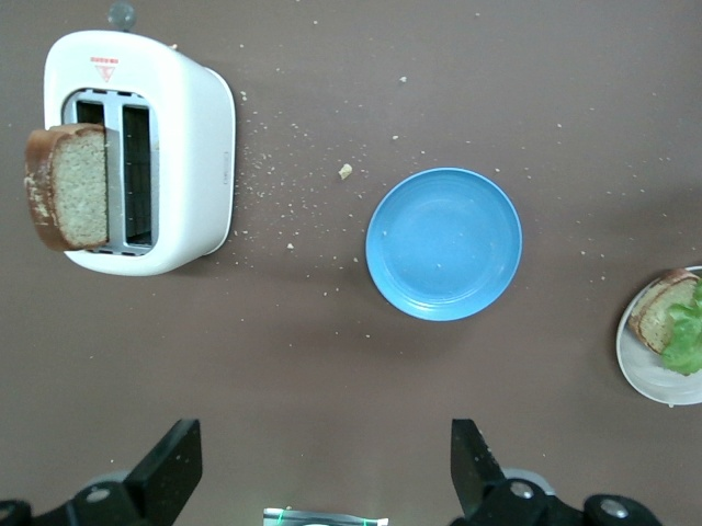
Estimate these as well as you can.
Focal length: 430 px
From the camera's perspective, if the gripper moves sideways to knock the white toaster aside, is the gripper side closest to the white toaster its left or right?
left
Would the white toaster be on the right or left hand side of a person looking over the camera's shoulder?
left
